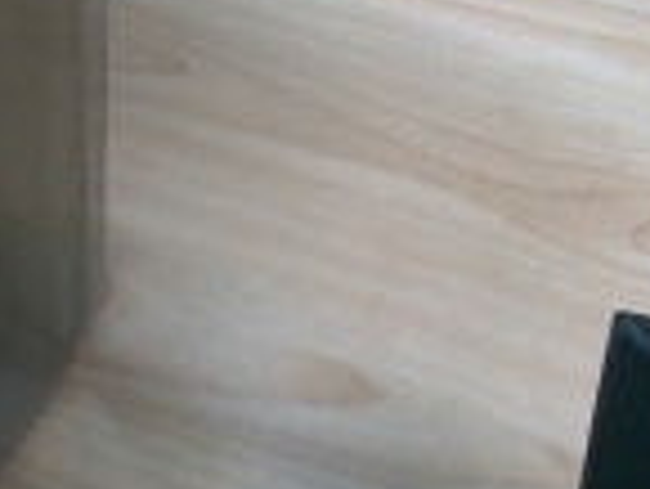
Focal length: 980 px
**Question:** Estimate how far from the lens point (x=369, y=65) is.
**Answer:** 0.225 meters.

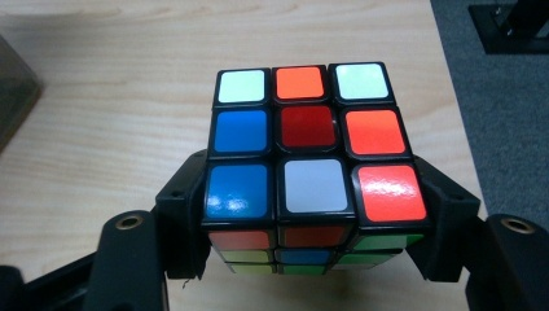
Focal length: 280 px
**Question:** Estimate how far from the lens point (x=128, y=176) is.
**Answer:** 0.164 meters.

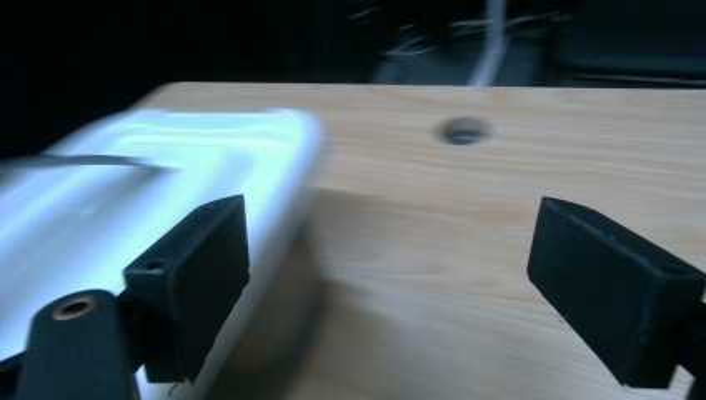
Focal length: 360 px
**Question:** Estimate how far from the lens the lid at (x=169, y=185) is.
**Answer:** 0.182 meters.

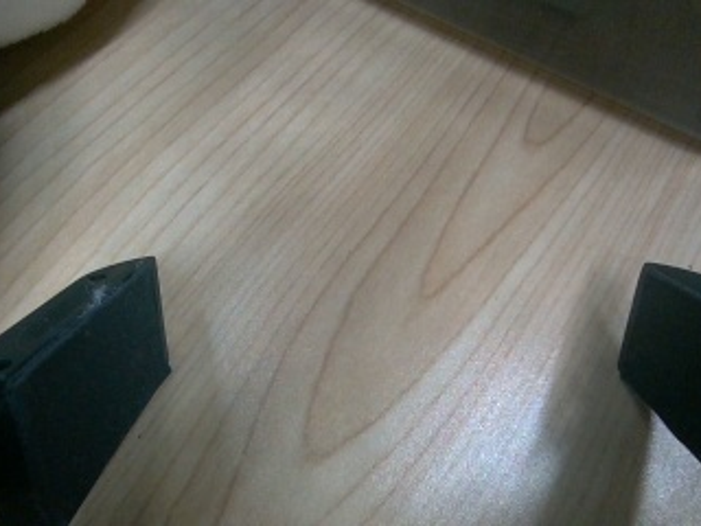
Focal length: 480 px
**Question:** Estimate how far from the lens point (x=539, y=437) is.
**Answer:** 0.090 meters.

